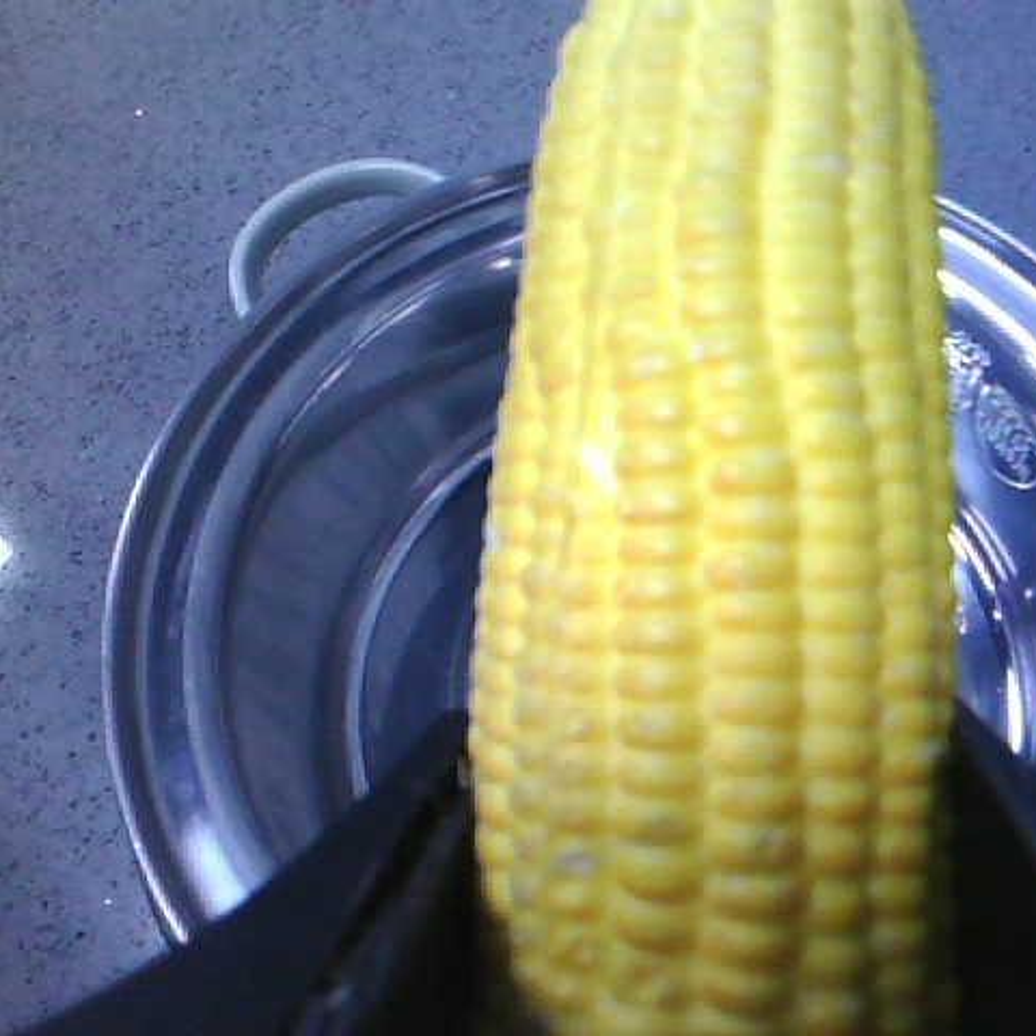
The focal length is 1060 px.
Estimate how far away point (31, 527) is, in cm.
37.7
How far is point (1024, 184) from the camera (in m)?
0.457
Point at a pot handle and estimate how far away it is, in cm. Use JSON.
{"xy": [320, 193], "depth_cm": 29.2}
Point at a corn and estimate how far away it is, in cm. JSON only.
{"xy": [713, 670], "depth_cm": 8.0}
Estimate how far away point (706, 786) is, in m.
0.079
